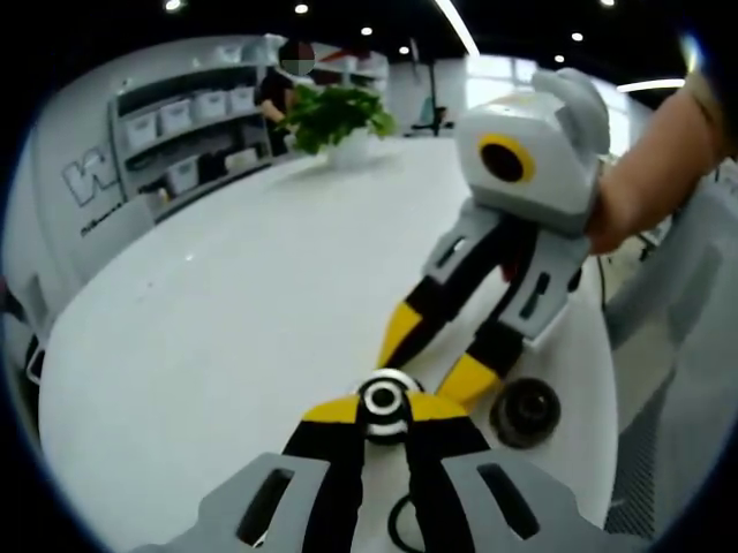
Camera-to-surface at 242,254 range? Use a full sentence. The surface at 242,254 sits 317 millimetres from the camera.
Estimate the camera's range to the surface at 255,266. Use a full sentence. The z-distance from the camera to the surface at 255,266 is 283 millimetres.
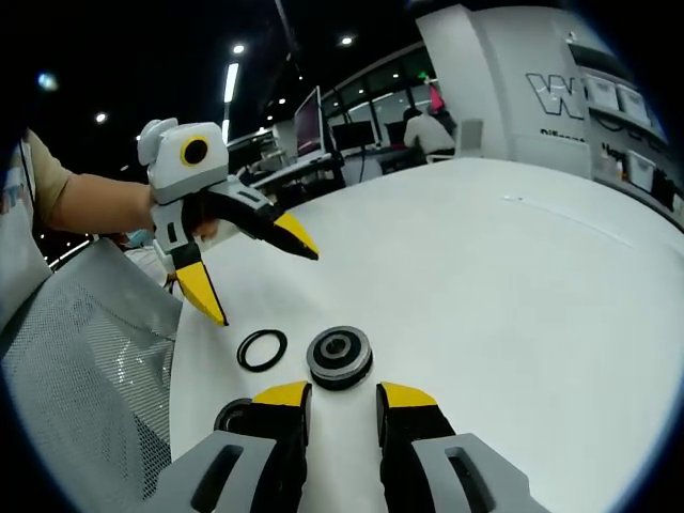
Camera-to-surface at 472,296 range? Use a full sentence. The surface at 472,296 sits 168 millimetres from the camera.
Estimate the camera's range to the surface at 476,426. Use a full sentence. The z-distance from the camera to the surface at 476,426 is 84 millimetres.
